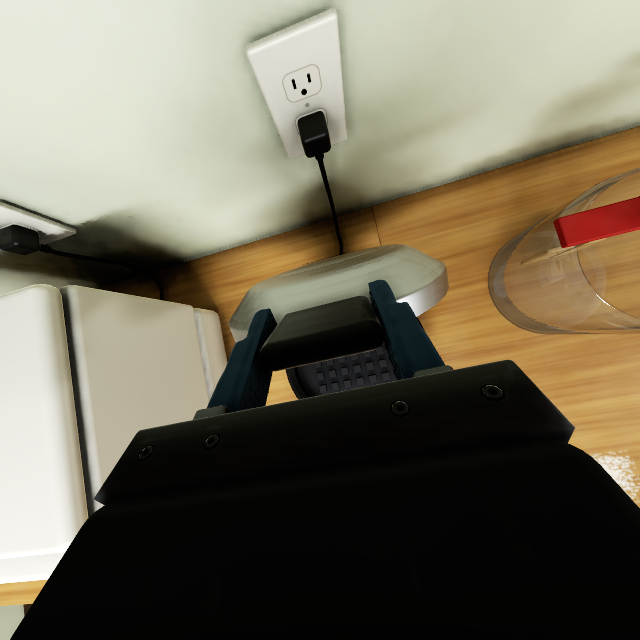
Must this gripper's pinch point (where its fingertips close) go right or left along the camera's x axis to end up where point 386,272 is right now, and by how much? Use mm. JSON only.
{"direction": "right", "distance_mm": 47}

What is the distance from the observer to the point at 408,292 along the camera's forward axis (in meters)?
0.168

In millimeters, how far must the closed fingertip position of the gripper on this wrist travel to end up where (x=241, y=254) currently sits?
396

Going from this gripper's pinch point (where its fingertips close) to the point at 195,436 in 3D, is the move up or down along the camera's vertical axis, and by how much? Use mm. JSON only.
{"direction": "down", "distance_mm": 40}

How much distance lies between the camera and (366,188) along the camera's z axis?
1.329ft

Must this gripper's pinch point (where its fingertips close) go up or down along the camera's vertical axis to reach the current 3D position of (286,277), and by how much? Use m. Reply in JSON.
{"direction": "up", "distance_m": 0.031}

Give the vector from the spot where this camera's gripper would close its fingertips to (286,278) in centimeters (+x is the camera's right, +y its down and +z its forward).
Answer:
(-3.0, -2.9, 6.3)

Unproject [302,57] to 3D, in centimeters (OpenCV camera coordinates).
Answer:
(-1.4, -20.4, 19.3)

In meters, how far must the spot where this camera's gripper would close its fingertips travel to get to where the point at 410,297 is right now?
0.062

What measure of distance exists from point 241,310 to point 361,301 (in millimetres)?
119

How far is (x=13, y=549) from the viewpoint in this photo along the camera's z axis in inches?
7.99

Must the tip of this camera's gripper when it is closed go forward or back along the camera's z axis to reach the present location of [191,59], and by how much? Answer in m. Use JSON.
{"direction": "forward", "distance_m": 0.034}

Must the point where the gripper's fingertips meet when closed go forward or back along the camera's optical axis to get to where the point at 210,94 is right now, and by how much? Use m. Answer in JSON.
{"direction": "forward", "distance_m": 0.061}

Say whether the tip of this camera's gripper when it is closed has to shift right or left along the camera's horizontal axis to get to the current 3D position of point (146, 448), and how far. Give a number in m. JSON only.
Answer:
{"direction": "left", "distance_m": 0.051}

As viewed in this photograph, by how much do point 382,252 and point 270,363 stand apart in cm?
14.3

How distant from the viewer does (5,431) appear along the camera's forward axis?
0.694 ft

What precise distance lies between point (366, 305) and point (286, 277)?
0.108 metres

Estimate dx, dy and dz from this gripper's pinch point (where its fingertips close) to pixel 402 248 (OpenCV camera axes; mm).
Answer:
(69, -54, 58)

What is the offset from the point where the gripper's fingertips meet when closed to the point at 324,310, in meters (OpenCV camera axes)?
(0.002, 0.001, -0.007)

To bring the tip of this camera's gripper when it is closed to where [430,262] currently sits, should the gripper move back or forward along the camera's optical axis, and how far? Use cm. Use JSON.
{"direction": "forward", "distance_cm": 5.0}
